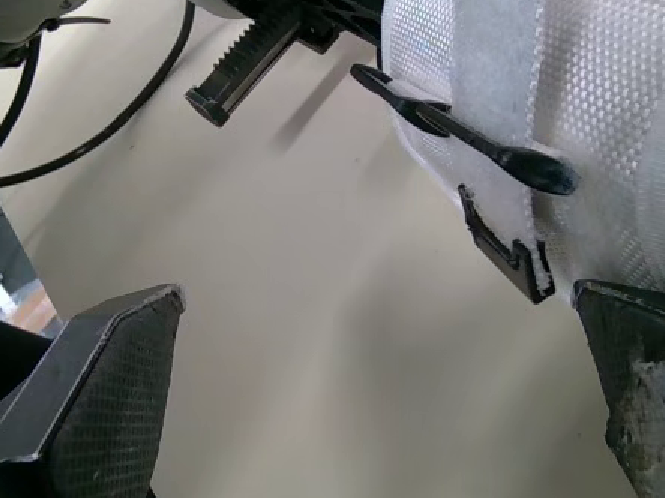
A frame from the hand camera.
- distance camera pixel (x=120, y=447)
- 7.3 cm
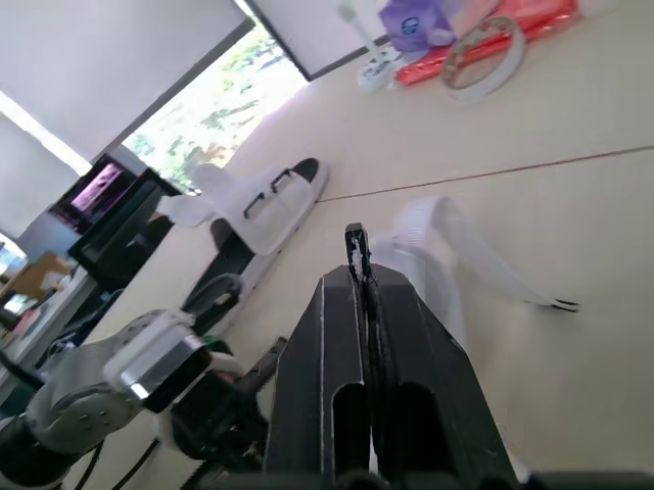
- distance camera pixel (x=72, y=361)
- 29.3 cm
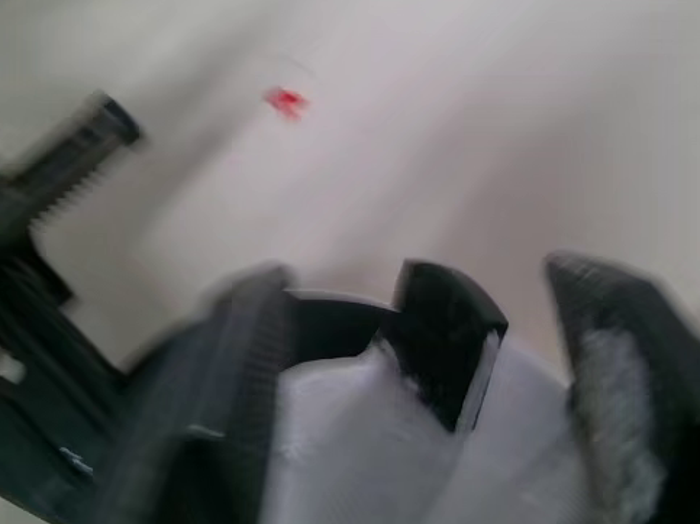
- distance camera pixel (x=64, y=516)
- 11.8 cm
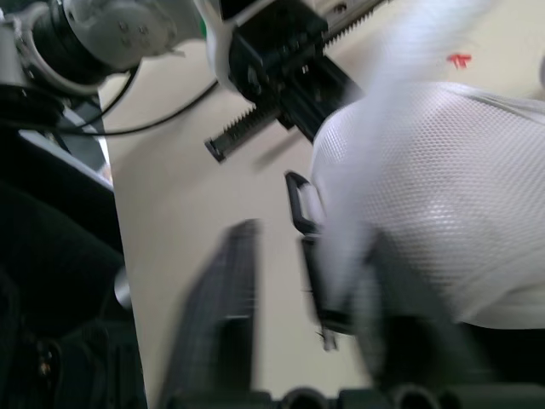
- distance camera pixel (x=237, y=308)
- 6.5 cm
